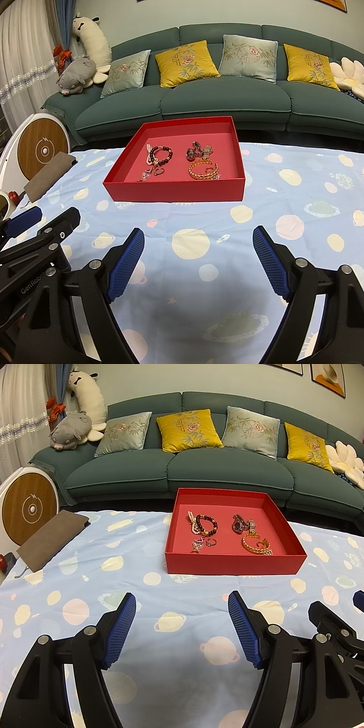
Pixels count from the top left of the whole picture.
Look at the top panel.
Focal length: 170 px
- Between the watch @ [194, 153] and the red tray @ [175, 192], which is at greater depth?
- The watch.
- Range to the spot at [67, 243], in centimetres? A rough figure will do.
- 26 centimetres from the camera.
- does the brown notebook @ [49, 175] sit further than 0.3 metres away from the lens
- yes
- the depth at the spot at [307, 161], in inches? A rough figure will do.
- It's roughly 12 inches from the lens.
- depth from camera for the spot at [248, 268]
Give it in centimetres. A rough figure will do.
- Roughly 19 centimetres.
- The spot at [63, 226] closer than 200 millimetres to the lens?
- yes
